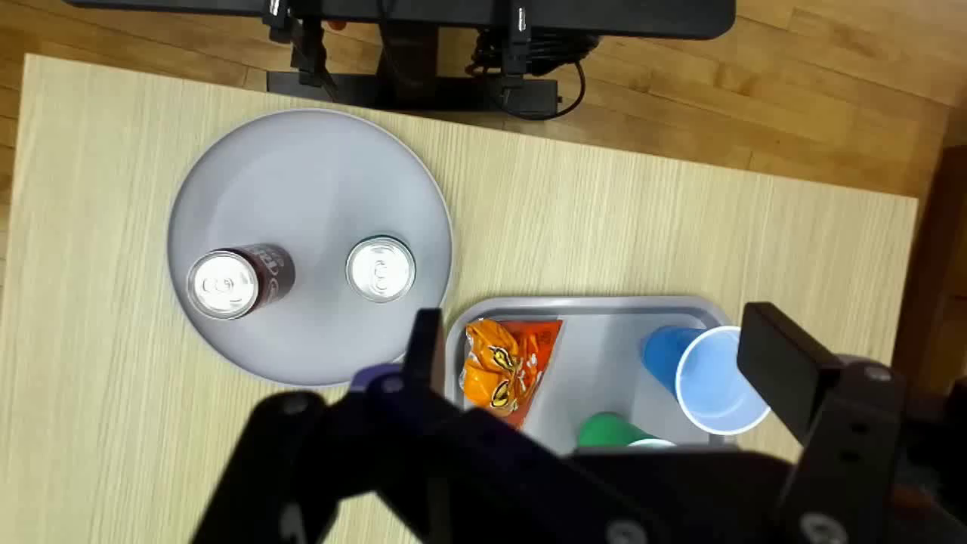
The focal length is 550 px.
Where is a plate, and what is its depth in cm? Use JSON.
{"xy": [307, 183], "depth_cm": 52.9}
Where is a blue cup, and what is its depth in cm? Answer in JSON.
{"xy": [713, 375], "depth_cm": 54.5}
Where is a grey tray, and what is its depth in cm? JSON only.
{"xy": [595, 380], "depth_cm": 57.6}
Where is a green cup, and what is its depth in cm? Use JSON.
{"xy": [609, 431], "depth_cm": 52.8}
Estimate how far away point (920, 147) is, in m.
1.397
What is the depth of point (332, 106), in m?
0.526
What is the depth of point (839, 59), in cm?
135.5
